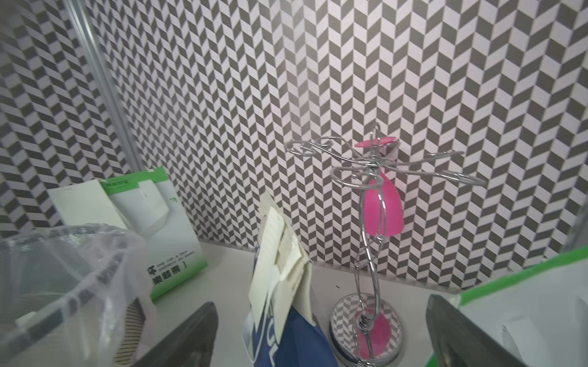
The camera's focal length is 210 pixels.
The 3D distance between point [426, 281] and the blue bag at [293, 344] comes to 420 mm.
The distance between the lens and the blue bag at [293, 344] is 204 mm.
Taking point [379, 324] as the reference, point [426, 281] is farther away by 68 mm.
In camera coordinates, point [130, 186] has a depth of 502 mm.
